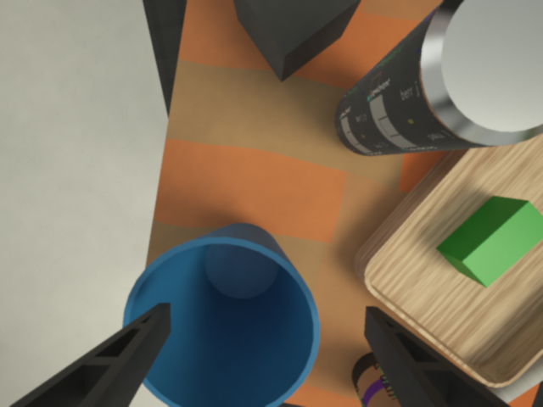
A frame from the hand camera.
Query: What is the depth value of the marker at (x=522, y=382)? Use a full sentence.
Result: Measured from the camera, the marker at (x=522, y=382) is 0.233 meters away.
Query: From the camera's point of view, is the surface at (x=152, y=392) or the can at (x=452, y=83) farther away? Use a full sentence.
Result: Between the surface at (x=152, y=392) and the can at (x=452, y=83), the one that lies farther from the camera is the surface at (x=152, y=392).
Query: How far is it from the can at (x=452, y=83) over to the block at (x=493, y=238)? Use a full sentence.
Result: In the real scene, the can at (x=452, y=83) and the block at (x=493, y=238) are separated by 0.154 meters, point to point.
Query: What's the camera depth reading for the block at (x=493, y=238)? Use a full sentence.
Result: The distance between the lens and the block at (x=493, y=238) is 0.197 meters.
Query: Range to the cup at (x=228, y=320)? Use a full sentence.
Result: The depth of the cup at (x=228, y=320) is 0.207 meters.
